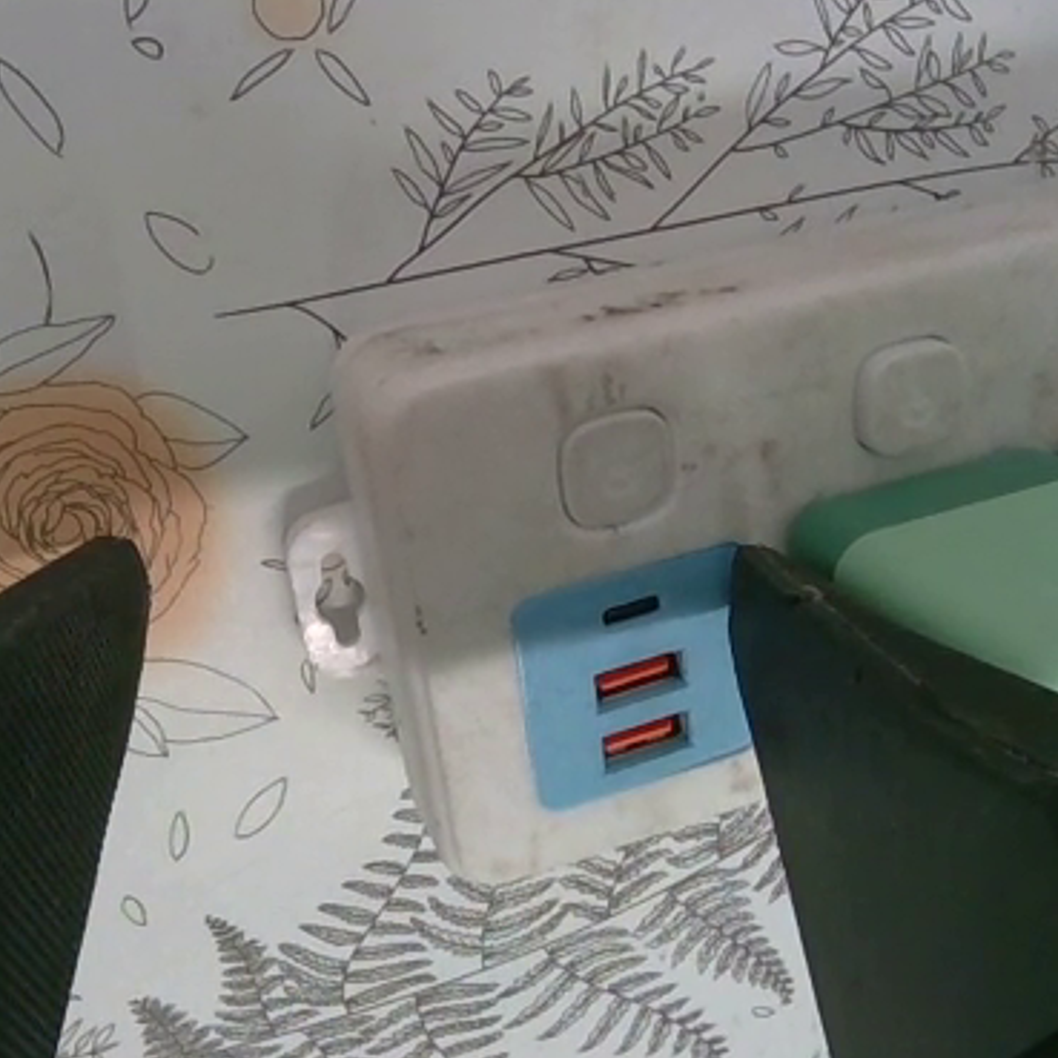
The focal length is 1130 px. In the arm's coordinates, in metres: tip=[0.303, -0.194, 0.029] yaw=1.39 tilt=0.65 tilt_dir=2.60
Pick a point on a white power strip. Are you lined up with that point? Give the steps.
White power strip: pixel (543, 442)
Going straight down, the gripper lands at: (431, 565)
Offset right in the picture ≈ 0.011 m
Offset up in the picture ≈ 0.019 m
Picture right, in the arm's axes = (cos(yaw), sin(yaw)) = (cos(1.39), sin(1.39)) = (0.180, 0.984)
Picture up, in the arm's axes = (-sin(yaw), cos(yaw)) = (-0.984, 0.180)
Move = offset right * picture right + offset up * picture up = 0.011 * (0.180, 0.984) + 0.019 * (-0.984, 0.180) = (-0.017, 0.014) m
New position = tip + move = (0.303, -0.194) + (-0.017, 0.014) = (0.286, -0.180) m
Distance to move = sqrt((-0.017)^2 + 0.014^2) = 0.022 m
Lined up (within 0.02 m)? 0.022 >= 0.02, so no
